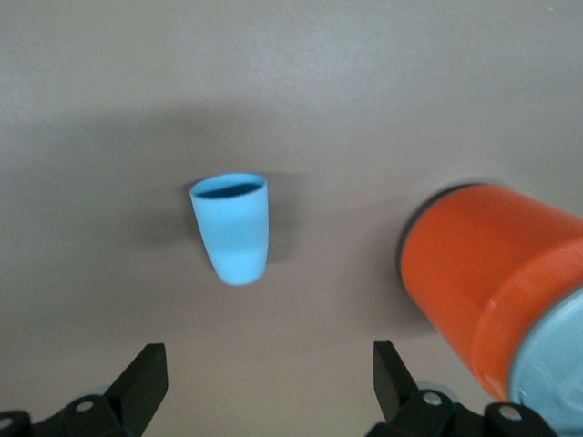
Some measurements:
Putting the orange can located at 492,274 and the cup located at 232,228 in a lunchbox without changing their sideways order in the image, on which side does the cup located at 232,228 end up: left or right? Answer in JSON.
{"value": "left"}
Is this statement false or true: the cup located at 232,228 is not to the right of the orange can located at 492,274? Answer in JSON.
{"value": "true"}
